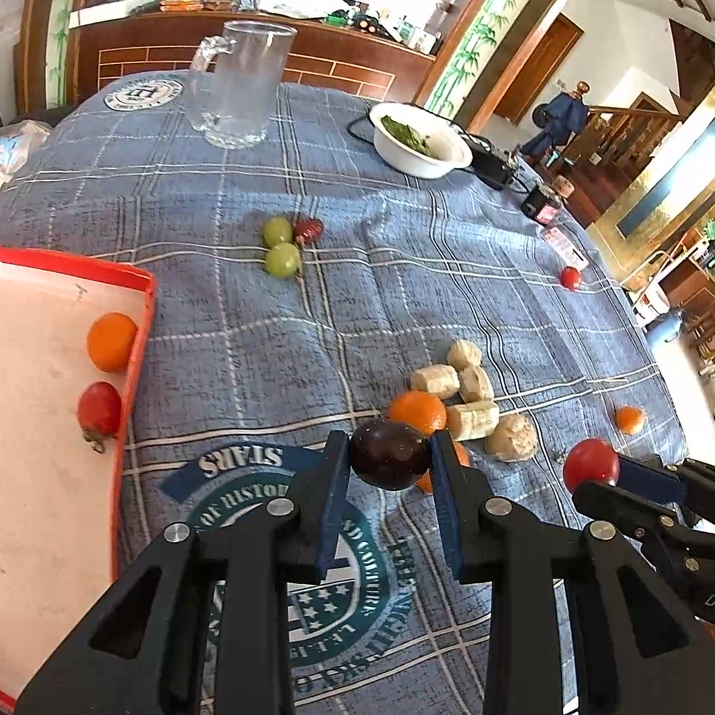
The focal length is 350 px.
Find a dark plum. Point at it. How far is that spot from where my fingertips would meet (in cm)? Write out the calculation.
Where the fingertips would meet: pixel (387, 441), depth: about 13.1 cm
Dark plum: pixel (389, 455), depth: about 10.8 cm
Forward = object depth - fingertip depth = 10.8 - 13.1 = -2.3 cm
Right of the fingertips: about 0.1 cm
Down from the fingertips: about -0.1 cm
Straight-line distance = sqrt(forward^2 + right^2 + down^2) = sqrt((-2.3)^2 + 0.1^2 + (-0.1)^2) = 2.3 cm
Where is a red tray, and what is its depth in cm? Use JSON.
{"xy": [139, 340], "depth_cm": 15.9}
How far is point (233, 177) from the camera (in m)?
0.30
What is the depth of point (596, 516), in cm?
12.5
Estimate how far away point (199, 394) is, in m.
0.19
